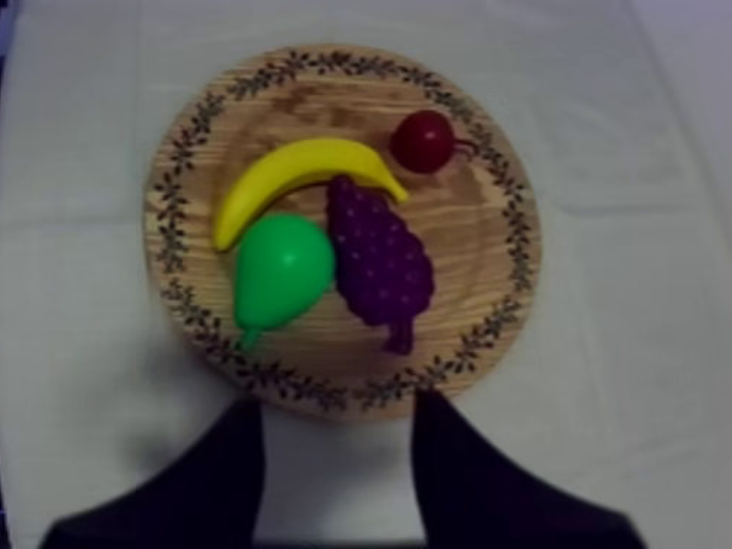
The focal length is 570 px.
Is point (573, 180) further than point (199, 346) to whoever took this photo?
Yes

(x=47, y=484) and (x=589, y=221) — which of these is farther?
(x=589, y=221)

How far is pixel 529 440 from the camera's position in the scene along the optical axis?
40.6 cm

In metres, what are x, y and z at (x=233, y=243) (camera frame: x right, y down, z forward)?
(-0.090, -0.021, 0.379)

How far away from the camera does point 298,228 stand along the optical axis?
0.354 m

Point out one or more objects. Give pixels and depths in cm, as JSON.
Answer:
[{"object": "round wooden board", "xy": [477, 219], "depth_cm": 43.8}]

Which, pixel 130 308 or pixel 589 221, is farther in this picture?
pixel 589 221

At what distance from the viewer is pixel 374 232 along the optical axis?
0.371 metres

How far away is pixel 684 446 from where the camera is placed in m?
0.434

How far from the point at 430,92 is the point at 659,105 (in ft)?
0.879

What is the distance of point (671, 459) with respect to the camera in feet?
1.406

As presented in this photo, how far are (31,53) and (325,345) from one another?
349 mm

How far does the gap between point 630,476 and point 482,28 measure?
1.396 ft

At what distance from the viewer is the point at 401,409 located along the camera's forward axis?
14.87 inches

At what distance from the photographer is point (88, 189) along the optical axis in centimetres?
38.1

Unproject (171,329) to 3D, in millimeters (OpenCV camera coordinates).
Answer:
(-132, 37, 371)

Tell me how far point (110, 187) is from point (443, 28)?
0.322m

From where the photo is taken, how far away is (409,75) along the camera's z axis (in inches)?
18.01
